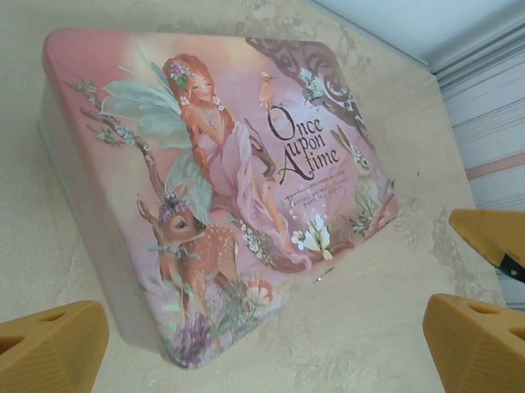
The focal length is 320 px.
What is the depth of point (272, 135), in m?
0.22
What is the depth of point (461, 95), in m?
0.74
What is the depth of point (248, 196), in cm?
19.6
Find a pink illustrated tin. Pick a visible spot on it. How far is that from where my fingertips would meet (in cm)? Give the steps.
Where the fingertips would meet: at (261, 310), depth ≈ 9.4 cm
Pink illustrated tin: at (219, 169), depth ≈ 18.8 cm
Ahead = object depth - fingertip depth = 18.8 - 9.4 = 9.4 cm
Right of the fingertips ≈ -2.4 cm
Down from the fingertips ≈ -4.9 cm
Straight-line distance = sqrt(ahead^2 + right^2 + down^2) = sqrt(9.4^2 + (-2.4)^2 + (-4.9)^2) = 10.9 cm
